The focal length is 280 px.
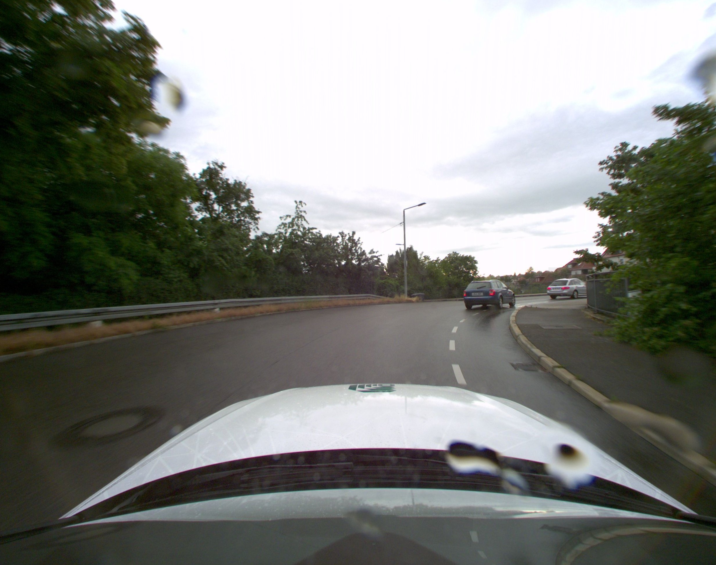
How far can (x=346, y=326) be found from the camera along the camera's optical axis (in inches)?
358

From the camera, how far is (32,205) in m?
8.75

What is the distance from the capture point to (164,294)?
1205cm

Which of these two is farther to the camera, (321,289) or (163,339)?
(321,289)

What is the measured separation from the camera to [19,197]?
722 centimetres

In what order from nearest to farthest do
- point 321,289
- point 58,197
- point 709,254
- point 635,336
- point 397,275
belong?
point 635,336, point 709,254, point 58,197, point 321,289, point 397,275

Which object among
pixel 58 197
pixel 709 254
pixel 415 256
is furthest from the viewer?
pixel 415 256

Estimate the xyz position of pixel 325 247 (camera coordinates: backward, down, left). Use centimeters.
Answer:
(-2096, -261, 237)

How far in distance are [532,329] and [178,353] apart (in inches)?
318

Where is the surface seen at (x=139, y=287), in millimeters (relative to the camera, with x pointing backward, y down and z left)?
(-11239, 193, 8432)

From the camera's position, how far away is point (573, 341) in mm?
5547

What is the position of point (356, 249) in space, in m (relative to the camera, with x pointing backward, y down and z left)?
(-24.36, -2.85, 0.05)

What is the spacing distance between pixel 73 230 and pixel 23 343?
19.6 feet

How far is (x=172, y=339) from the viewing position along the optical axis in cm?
734

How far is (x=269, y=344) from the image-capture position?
669cm

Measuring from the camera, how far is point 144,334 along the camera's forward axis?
26.1 feet

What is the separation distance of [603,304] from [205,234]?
60.3 feet

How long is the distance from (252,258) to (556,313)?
14846mm

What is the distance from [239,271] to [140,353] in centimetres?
1031

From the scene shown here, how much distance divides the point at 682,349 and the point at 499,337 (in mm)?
3059

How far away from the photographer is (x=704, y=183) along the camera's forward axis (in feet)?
14.8

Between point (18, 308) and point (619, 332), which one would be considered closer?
point (619, 332)
